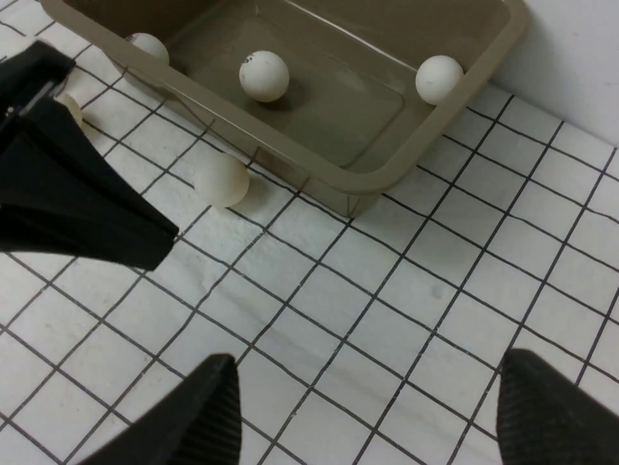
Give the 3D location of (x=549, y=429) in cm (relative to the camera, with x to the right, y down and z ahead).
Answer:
(3.8, 3.1, 9.0)

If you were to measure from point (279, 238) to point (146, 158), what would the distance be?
12.9 cm

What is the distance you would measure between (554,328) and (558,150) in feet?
0.529

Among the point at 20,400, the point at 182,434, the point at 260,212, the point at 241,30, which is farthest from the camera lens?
the point at 241,30

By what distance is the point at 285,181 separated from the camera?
0.460 m

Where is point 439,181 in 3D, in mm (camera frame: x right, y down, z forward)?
(104, -41, 462)

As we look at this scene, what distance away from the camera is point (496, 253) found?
1.404 feet

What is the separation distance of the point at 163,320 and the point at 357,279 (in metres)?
0.136

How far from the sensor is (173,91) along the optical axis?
391 mm

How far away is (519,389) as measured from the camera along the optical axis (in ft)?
0.336

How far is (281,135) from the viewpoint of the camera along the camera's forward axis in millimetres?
368

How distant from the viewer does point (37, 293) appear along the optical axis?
41.4 cm

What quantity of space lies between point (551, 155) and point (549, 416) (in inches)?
16.86

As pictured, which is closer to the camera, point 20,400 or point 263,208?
point 20,400

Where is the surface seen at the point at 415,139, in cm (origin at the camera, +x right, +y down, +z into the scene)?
(6.7, -5.9, 36.9)

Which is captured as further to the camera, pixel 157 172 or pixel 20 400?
pixel 157 172

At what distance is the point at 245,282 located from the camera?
0.416 metres

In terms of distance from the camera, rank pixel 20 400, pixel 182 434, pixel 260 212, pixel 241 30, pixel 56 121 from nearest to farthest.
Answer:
pixel 182 434
pixel 56 121
pixel 20 400
pixel 260 212
pixel 241 30

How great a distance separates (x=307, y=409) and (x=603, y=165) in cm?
31.2

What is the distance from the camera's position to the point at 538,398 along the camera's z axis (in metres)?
0.093

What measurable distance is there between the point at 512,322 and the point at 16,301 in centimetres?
33.9

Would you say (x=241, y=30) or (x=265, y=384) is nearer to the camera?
(x=265, y=384)

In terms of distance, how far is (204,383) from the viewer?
0.101 metres
